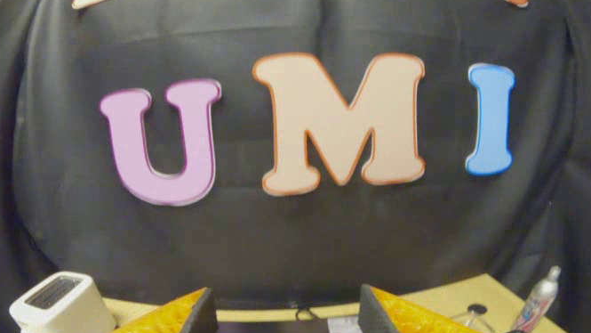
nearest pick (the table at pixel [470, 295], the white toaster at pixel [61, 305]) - The white toaster.
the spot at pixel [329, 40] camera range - 56.3cm.
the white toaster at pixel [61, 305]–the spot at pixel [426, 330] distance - 55.4cm.
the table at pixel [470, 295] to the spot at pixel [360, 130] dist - 57.3cm.
